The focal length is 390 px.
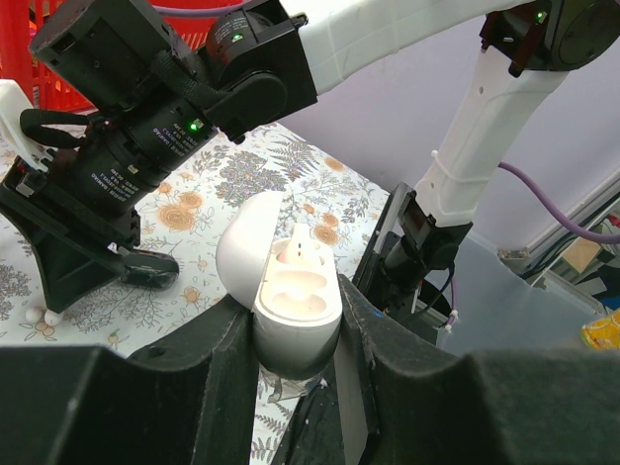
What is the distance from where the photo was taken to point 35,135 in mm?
255

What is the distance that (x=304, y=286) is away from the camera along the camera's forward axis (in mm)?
108

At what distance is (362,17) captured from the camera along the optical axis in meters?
0.26

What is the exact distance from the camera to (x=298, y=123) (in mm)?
813

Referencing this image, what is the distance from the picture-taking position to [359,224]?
0.65 m

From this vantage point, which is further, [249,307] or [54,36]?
[54,36]

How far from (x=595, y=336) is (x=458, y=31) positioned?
572 mm

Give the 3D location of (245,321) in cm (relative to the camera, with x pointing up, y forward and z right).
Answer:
(-2.2, 9.8, -1.6)

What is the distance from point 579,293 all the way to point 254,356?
0.94 metres

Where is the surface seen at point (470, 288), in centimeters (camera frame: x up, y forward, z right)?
(-9.5, 66.0, 27.1)

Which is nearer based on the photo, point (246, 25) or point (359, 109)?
point (246, 25)

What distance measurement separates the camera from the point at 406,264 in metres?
0.54

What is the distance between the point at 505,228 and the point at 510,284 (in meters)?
0.12

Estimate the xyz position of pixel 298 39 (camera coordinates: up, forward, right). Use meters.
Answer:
(0.124, 0.247, -0.008)

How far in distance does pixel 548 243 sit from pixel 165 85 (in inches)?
29.21

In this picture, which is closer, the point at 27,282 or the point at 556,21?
the point at 556,21

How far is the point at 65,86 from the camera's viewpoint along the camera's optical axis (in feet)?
1.61

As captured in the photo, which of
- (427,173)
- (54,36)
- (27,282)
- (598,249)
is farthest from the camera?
(598,249)

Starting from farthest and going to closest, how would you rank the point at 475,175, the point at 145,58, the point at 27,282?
the point at 475,175
the point at 27,282
the point at 145,58

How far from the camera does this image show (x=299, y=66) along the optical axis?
25.9cm

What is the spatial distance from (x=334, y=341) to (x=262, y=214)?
0.127ft

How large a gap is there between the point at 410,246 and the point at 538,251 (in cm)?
38.4

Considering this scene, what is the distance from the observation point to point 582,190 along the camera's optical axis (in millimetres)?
701
